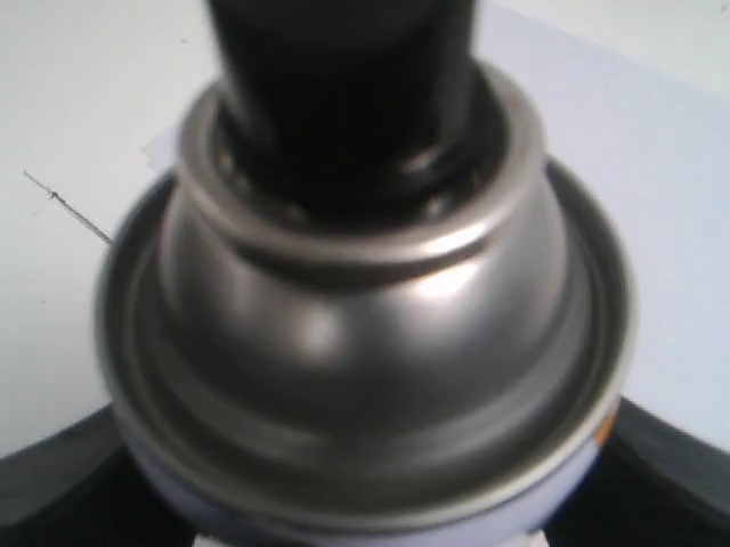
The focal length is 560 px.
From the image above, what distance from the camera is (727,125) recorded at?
291 mm

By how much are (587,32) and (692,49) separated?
0.189 ft

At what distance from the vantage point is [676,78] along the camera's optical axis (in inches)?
12.27

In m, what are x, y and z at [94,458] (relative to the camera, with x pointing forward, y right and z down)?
(0.074, -0.035, 0.027)

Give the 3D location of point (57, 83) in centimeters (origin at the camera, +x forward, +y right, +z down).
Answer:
(35.9, -19.4, -10.6)

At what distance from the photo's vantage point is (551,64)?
0.326 m

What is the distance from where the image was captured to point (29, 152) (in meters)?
0.329

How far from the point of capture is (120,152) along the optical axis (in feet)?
1.056

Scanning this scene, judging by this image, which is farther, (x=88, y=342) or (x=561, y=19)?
(x=561, y=19)

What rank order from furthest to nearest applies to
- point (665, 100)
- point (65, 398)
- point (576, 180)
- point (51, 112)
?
point (51, 112) → point (665, 100) → point (576, 180) → point (65, 398)

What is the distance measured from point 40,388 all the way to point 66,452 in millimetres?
208

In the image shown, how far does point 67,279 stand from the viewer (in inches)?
11.00

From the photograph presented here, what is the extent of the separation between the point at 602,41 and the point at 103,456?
34.5 centimetres

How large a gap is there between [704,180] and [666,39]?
0.340ft

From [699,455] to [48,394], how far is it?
0.838 ft

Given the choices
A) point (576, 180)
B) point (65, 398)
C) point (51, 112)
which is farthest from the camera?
point (51, 112)

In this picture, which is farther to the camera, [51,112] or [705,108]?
[51,112]

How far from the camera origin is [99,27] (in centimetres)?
38.7

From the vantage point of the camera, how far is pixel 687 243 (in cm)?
25.8

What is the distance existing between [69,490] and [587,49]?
343 mm

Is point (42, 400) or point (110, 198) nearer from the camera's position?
point (42, 400)

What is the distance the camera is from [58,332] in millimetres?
265

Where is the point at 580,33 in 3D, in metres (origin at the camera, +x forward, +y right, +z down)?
(0.338, 0.129, -0.130)
